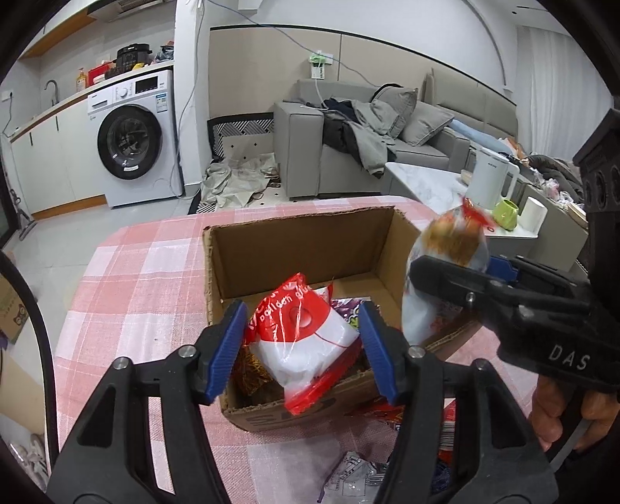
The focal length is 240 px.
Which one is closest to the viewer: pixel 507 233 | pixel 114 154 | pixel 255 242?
pixel 255 242

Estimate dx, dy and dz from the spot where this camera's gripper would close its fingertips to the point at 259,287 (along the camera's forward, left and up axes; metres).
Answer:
(0.189, 0.060, -0.025)

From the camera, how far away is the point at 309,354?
0.349 ft

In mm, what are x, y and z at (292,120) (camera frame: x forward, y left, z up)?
(1443, 70, 815)

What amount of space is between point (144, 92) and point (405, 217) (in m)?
1.899

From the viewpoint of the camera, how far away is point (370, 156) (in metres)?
1.507

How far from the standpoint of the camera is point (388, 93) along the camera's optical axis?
1700mm

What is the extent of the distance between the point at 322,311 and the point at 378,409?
145mm

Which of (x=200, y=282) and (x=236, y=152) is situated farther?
(x=236, y=152)

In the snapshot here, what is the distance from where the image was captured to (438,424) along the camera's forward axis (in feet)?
0.136

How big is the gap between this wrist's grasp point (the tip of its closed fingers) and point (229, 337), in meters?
0.051

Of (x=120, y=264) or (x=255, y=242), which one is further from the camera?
(x=120, y=264)

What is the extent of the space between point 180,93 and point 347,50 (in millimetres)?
1588

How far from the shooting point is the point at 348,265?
0.341 m

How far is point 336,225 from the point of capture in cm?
28.9

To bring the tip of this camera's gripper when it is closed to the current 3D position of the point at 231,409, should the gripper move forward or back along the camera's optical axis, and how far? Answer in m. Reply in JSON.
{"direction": "back", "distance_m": 0.020}

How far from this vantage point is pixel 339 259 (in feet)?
1.076

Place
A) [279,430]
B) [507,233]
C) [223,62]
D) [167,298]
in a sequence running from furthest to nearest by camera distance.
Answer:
[223,62] → [507,233] → [167,298] → [279,430]

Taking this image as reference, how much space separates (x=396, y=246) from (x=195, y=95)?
5.966 feet

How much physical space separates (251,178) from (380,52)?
1860 millimetres

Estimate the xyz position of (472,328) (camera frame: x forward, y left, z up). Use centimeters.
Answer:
(15.8, -14.7, -7.4)

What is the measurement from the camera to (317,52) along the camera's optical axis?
171.2 cm

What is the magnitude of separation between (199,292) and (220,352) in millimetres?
292

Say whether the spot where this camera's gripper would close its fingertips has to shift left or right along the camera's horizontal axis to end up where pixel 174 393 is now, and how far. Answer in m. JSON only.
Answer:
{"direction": "left", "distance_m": 0.038}

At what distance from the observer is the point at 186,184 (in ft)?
5.885

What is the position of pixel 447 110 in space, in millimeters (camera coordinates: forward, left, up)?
(2050, -1656, 1523)

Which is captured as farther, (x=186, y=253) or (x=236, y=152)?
(x=236, y=152)
